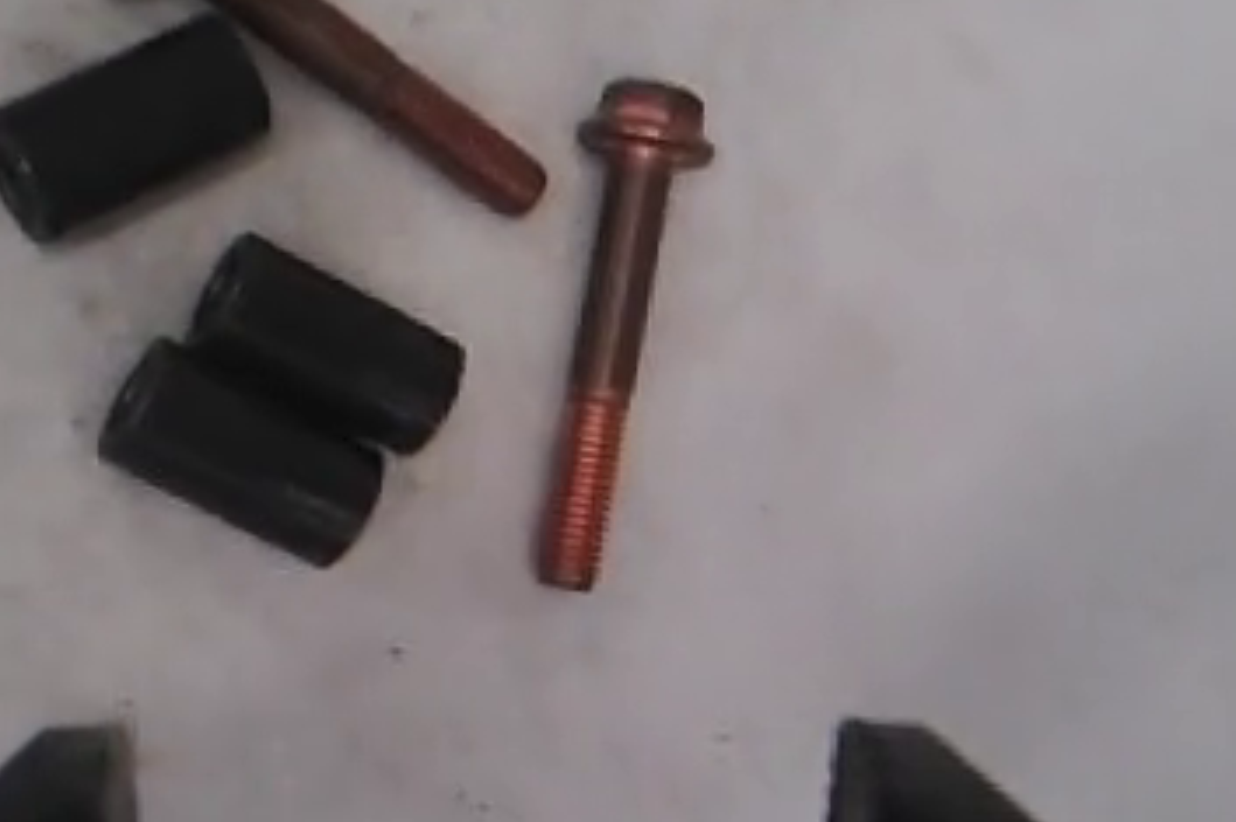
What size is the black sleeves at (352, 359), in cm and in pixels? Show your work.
Real size ≈ 3.6 cm
Edge pixels: (211, 281), (446, 412)
Size in the image = √((446 − 211)² + (412 − 281)²) = 269 px
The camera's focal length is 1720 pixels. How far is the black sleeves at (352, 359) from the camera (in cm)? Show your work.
Distance from the camera = focal length × real size ÷ size in the image = 1720 × 3.6 ÷ 269 = 23.0 cm
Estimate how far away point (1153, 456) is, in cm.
30.8
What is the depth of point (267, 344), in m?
0.222
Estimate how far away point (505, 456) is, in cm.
25.4
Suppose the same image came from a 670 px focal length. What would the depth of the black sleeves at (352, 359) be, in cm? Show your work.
Distance from the camera = focal length × real size ÷ size in the image = 670 × 3.6 ÷ 269 = 9.0 cm
